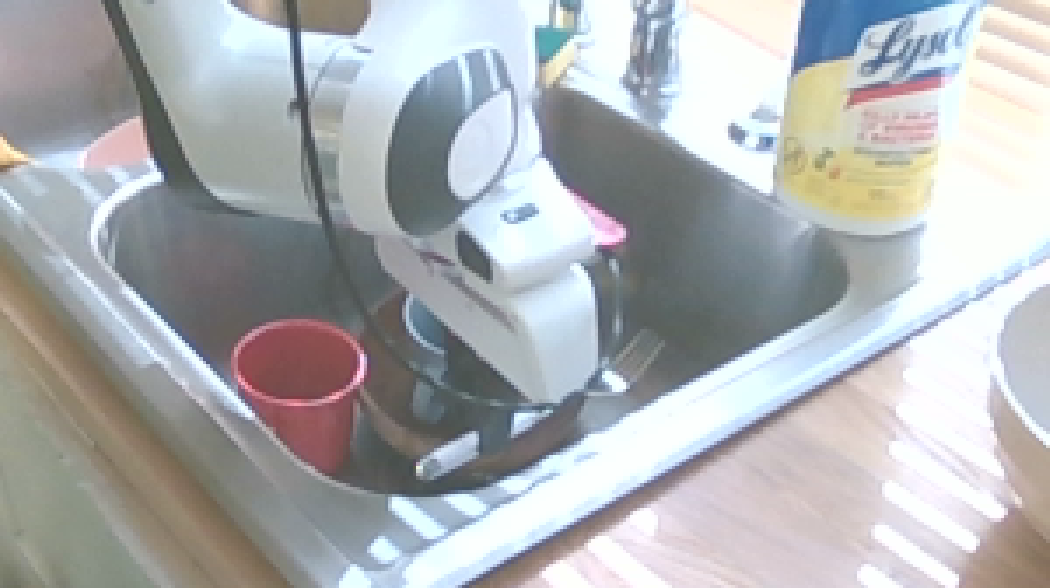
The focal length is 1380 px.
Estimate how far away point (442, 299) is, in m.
0.841
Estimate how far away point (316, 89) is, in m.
0.652
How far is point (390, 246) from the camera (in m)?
0.887
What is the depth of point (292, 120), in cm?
65.5
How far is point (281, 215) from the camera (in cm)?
69.4
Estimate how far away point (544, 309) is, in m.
0.740
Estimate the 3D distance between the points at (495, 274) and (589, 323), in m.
0.065
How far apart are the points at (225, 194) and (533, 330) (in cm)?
17.9
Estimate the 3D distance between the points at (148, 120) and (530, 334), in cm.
22.8
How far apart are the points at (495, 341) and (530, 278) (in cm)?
7.3
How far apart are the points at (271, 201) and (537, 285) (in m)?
0.155
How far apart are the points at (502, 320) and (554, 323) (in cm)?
4.3
